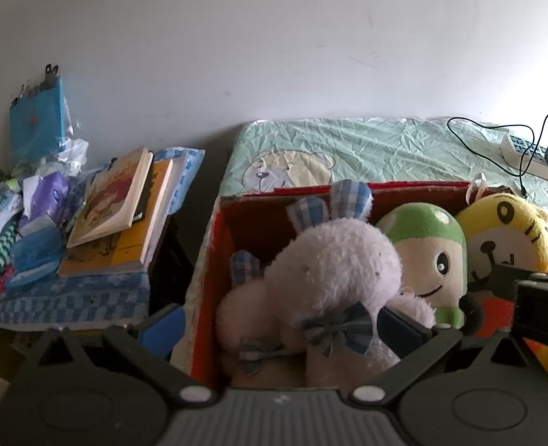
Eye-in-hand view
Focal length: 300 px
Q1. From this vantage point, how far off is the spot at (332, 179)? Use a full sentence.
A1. The z-distance from the camera to the spot at (332, 179) is 45.2 cm.

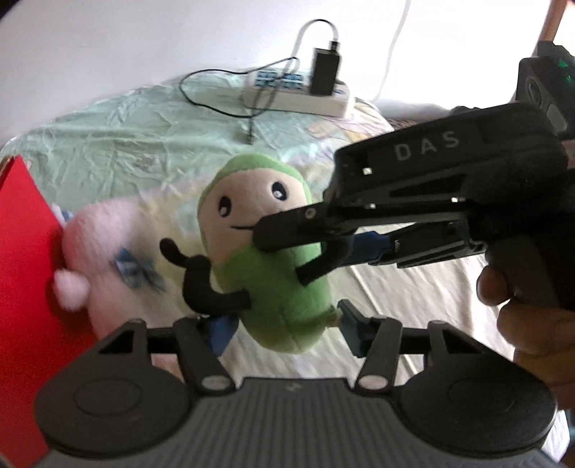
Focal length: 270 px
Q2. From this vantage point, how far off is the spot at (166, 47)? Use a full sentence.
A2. The z-distance from the camera to the spot at (166, 47) is 34.8 cm.

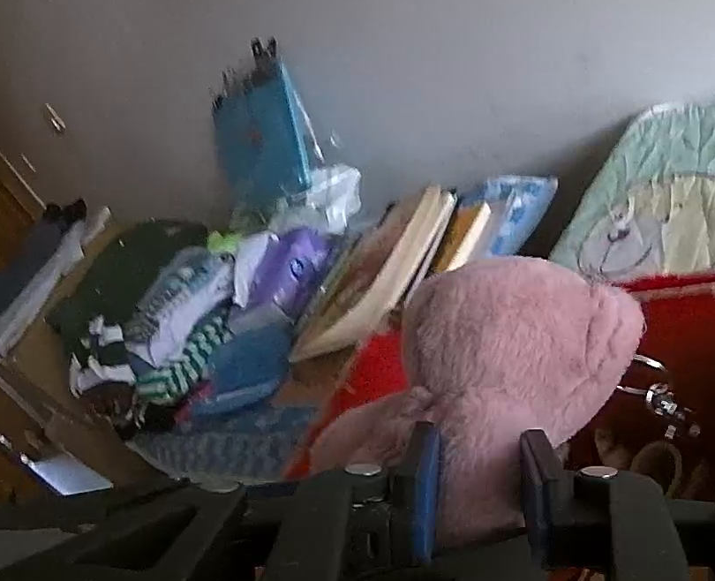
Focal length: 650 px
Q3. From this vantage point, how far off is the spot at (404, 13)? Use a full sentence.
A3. The z-distance from the camera to the spot at (404, 13) is 71.0 cm.

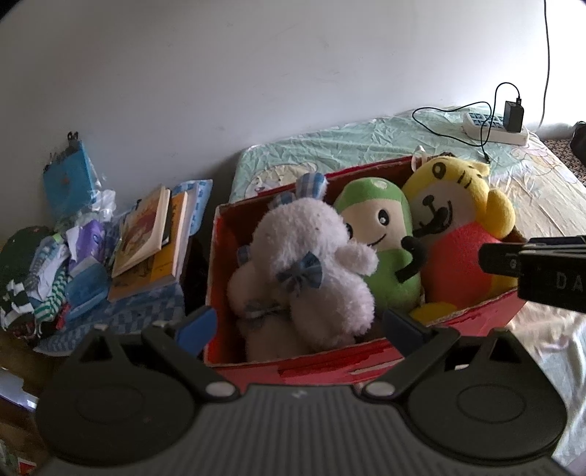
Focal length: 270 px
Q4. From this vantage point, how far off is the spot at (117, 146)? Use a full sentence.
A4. The z-distance from the camera to the spot at (117, 146) is 58.7 cm.

